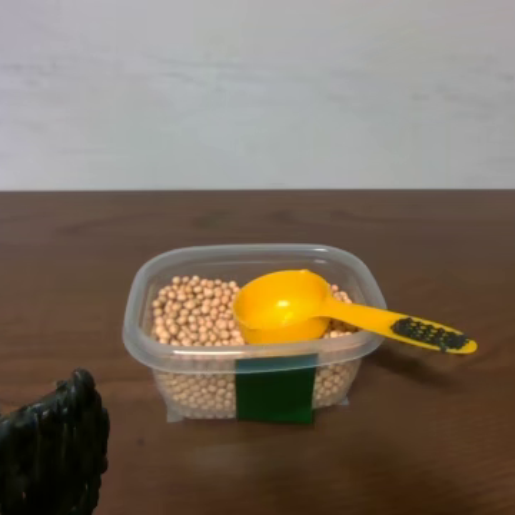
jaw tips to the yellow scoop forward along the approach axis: 18 centimetres
